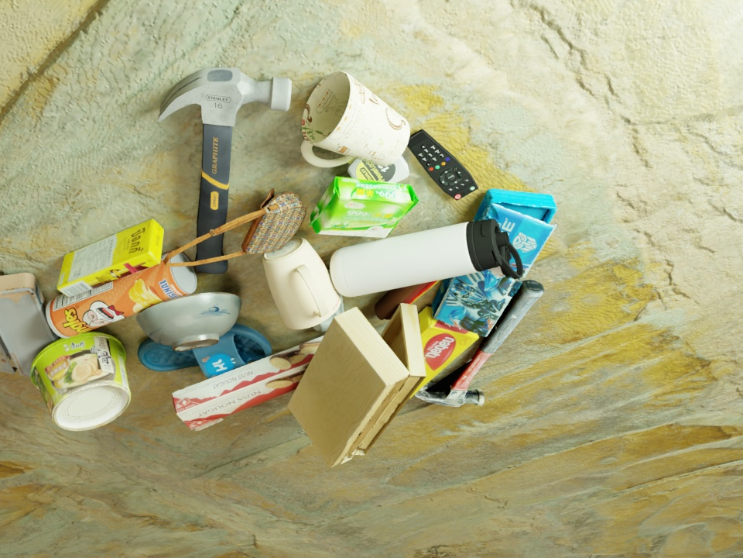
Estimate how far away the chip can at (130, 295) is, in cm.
98.6
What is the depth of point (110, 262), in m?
0.916
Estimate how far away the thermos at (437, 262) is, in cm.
92.4
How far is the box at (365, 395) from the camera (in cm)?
105.1
